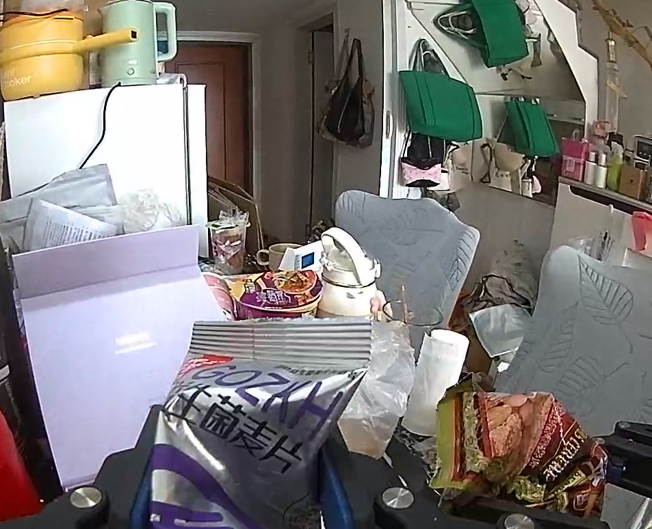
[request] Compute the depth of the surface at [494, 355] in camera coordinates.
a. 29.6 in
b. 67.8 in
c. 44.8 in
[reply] b
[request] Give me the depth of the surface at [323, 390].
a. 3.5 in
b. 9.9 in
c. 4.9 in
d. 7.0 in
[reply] a
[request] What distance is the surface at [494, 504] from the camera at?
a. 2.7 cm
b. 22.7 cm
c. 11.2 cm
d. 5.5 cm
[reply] c
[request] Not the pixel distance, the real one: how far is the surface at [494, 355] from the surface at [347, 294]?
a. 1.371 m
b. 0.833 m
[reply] a
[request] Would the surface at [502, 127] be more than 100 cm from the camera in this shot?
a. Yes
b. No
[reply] a
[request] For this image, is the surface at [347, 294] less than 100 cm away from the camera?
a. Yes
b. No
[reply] a
